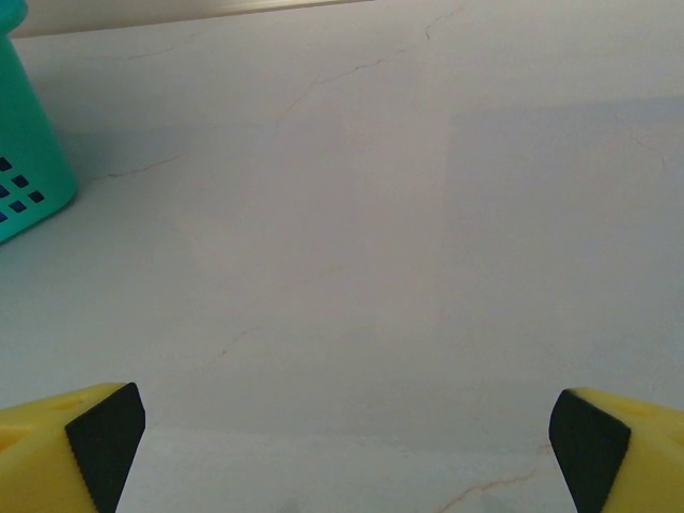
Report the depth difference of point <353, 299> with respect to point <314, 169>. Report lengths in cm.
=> -5.9 cm.
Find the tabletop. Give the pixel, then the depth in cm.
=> <342, 215>, 22.1 cm
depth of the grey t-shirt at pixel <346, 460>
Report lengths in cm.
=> I can't spot any grey t-shirt.
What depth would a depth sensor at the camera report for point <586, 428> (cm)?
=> 8.2 cm.
